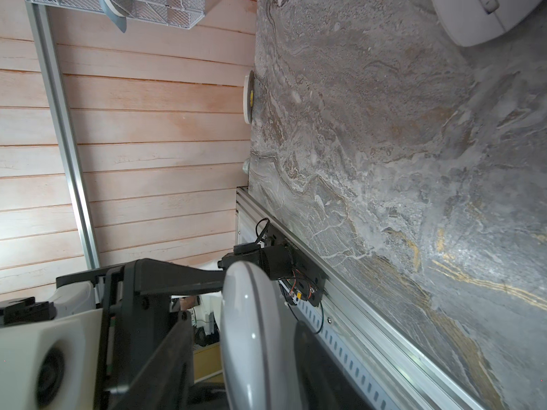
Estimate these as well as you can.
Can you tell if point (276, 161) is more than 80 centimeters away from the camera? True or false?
false
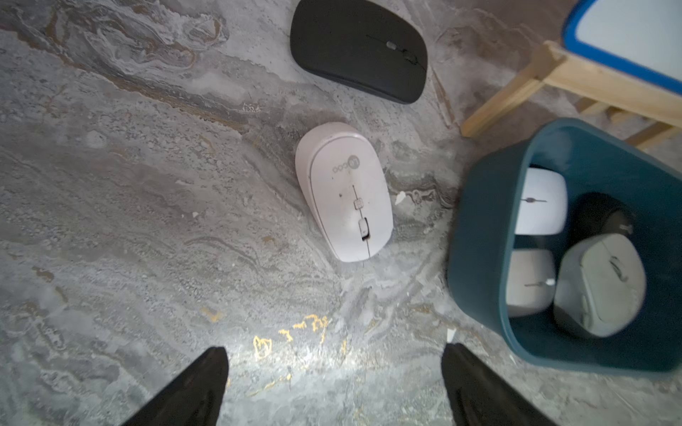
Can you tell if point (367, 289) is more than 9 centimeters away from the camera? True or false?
true
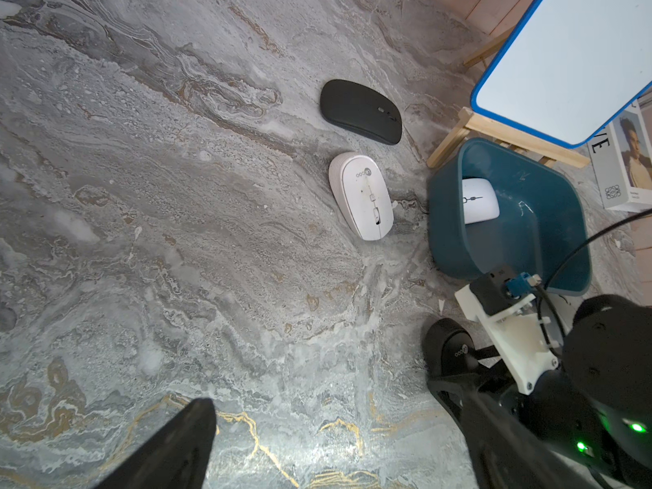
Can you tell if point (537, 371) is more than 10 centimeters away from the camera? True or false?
true
